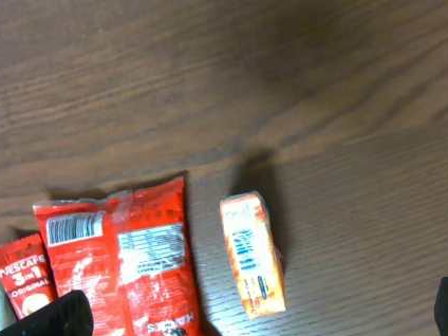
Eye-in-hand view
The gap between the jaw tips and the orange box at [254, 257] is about 4 inches.
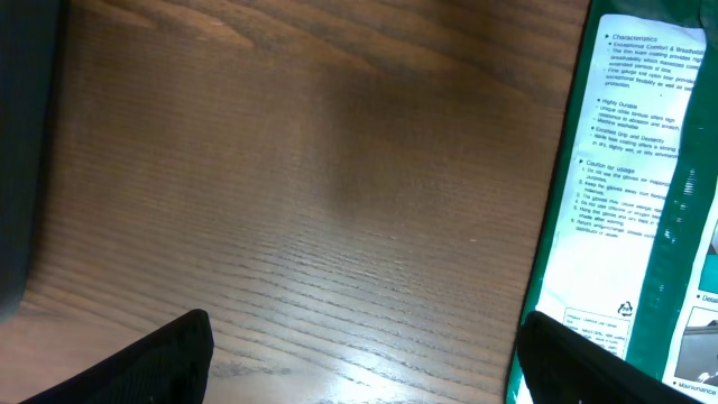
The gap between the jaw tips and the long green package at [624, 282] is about 7 inches.
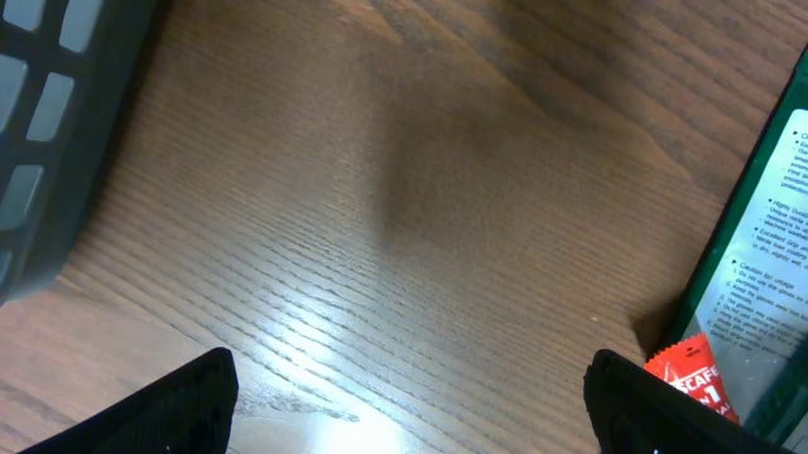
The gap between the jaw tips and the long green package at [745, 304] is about 7 inches.
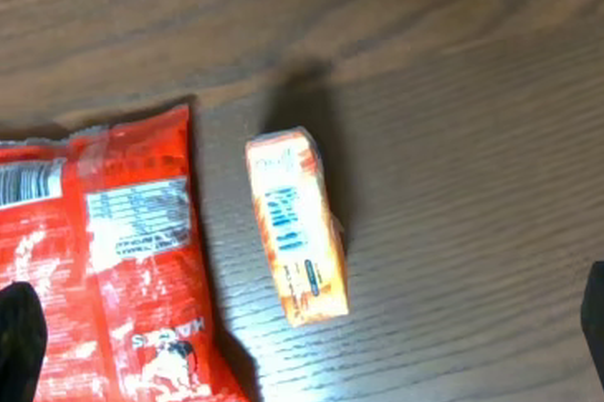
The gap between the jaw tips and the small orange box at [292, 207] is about 4 inches.
